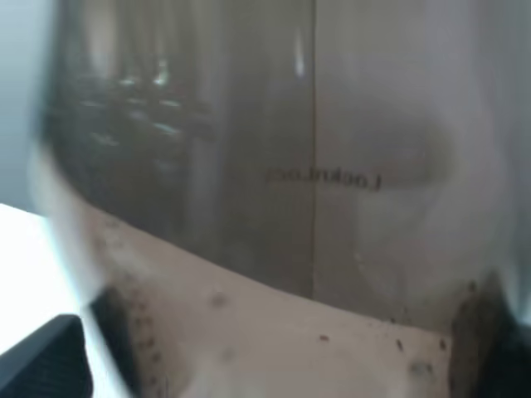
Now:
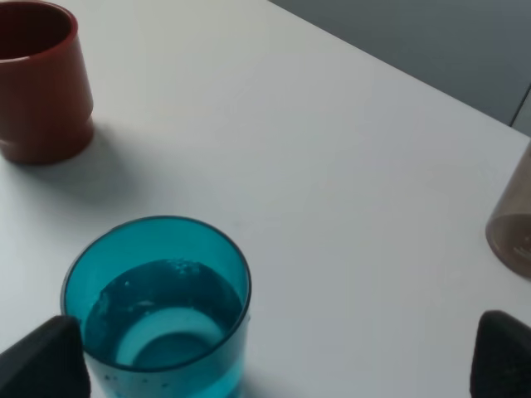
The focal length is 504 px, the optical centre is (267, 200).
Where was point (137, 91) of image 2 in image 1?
out of view
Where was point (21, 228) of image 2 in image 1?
out of view
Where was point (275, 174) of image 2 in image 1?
out of view
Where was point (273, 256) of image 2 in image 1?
out of view
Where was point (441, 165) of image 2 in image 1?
out of view
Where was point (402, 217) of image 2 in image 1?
out of view
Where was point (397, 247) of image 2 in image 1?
out of view
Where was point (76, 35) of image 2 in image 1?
out of view
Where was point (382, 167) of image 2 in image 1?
out of view
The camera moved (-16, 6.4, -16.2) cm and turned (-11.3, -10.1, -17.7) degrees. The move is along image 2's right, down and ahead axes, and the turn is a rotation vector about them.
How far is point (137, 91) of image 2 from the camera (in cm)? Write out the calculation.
Match in image 1: out of view, so can't triangulate
Depth by eye ≈ 42.3 cm
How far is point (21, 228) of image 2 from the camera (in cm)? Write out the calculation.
Match in image 1: out of view, so can't triangulate
Depth by eye ≈ 31.9 cm
